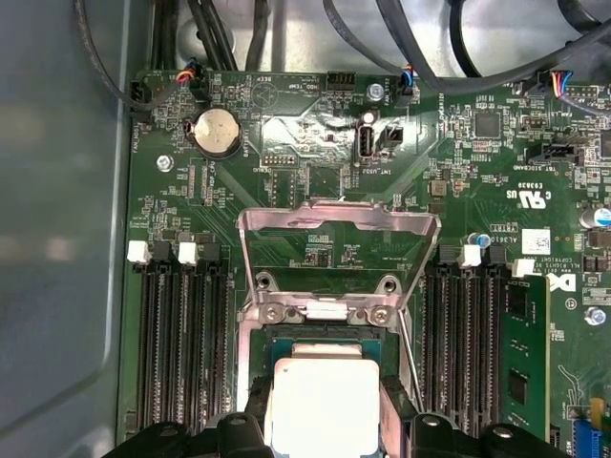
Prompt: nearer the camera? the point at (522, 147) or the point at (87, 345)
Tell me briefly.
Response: The point at (87, 345), by the look of it.

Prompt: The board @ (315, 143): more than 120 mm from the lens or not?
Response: Yes

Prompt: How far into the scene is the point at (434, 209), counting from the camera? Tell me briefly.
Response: It's 169 mm away.

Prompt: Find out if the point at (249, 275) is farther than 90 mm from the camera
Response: Yes

